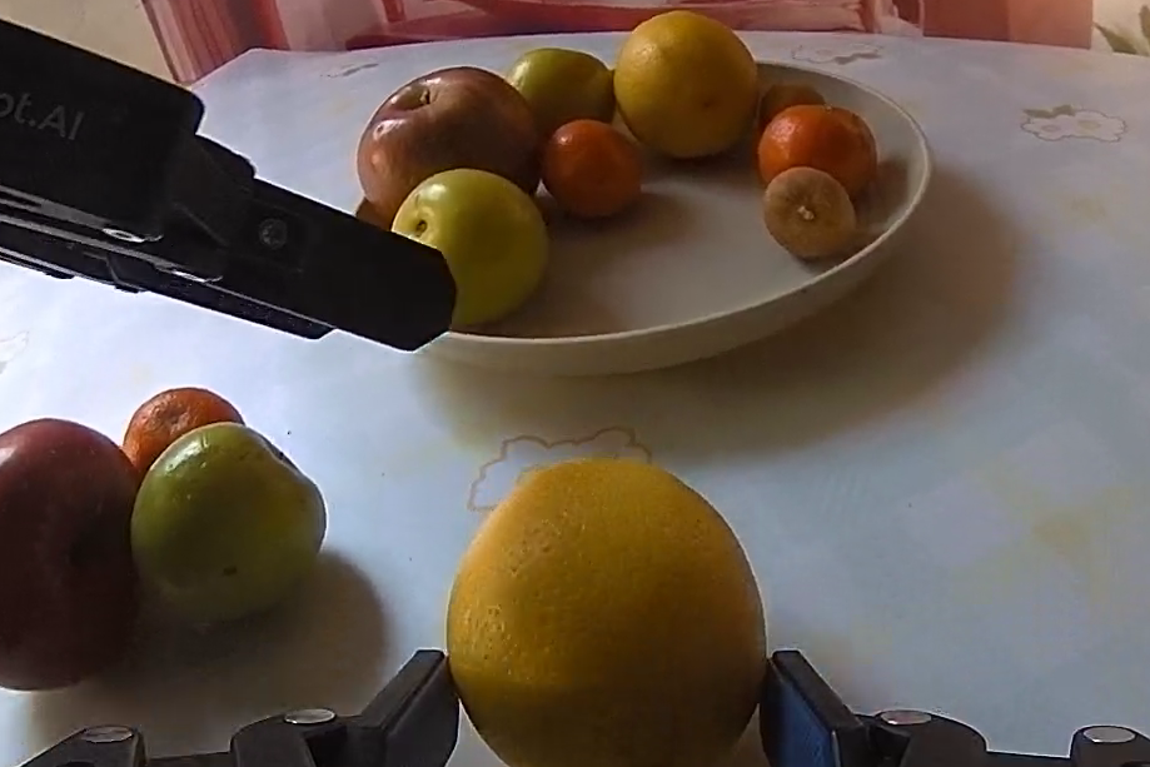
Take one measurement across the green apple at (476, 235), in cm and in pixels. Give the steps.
True size: about 4.8 cm
Edges: (438, 174), (519, 305)
Size in the image = sqrt((519 - 438)^2 + (305 - 174)^2) = 154 px
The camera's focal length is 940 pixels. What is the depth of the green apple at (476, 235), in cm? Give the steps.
Distance = focal length * true size / size in the image = 940 * 4.8 / 154 = 29.3 cm
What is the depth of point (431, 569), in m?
0.227
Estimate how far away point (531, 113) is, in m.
0.339
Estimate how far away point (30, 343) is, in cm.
37.8
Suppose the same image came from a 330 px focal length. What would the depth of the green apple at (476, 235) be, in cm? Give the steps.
Distance = focal length * true size / size in the image = 330 * 4.8 / 154 = 10.3 cm
